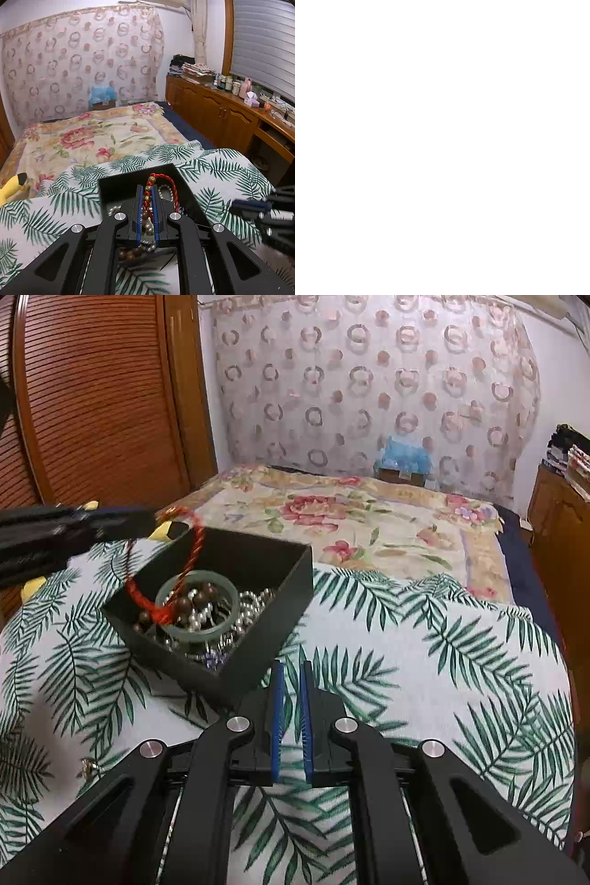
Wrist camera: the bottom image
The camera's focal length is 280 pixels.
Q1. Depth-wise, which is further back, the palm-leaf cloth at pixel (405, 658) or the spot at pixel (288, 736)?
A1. palm-leaf cloth at pixel (405, 658)

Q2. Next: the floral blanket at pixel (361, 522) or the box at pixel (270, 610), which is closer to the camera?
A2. box

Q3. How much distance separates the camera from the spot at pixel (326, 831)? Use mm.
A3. 113

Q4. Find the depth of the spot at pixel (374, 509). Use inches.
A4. 40.3

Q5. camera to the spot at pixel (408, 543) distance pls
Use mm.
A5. 838

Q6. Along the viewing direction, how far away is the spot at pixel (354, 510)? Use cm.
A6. 102.4

